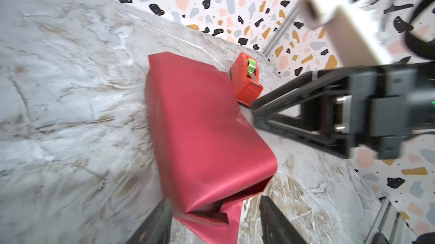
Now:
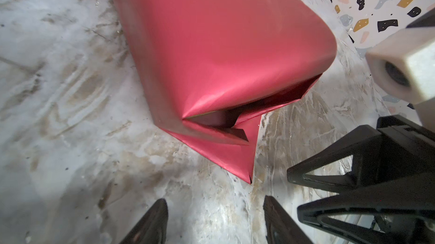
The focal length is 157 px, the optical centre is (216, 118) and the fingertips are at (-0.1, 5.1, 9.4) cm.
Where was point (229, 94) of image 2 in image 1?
[213, 195]
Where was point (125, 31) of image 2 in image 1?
[154, 146]
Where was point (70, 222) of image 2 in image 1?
out of view
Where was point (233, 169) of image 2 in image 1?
out of view
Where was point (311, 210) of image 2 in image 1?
out of view
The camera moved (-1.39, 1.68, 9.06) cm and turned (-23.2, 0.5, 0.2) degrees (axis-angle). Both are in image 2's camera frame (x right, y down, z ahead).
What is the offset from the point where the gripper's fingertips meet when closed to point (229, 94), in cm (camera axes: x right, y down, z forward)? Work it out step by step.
Match in image 1: (213, 195)
Lens distortion: small, but non-square pixels can throw off triangulation
Depth by eye: about 7.5 cm
Right of the camera = (x - centre x) * depth / focal length = (229 - 216) * 7.5 / 157 = 0.6 cm
Down from the camera = (y - centre y) * depth / focal length = (94 - 118) * 7.5 / 157 = -1.1 cm
Offset = (right, down, depth) - fingertips = (0.6, -1.1, 7.5) - (-0.1, 5.1, 9.4) = (0.7, -6.2, -1.9) cm
Would closing now pinch that exact spot? no
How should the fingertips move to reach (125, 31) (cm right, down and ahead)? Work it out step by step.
Match in image 1: (154, 146)
Lens distortion: small, but non-square pixels can throw off triangulation
Depth by eye: about 13.0 cm
Right of the camera: about -7.6 cm
Down from the camera: about -6.8 cm
Offset = (right, down, depth) - fingertips = (-7.6, -6.8, 13.0) - (-0.1, 5.1, 9.4) = (-7.5, -11.9, 3.6) cm
Would closing now pinch that exact spot? no
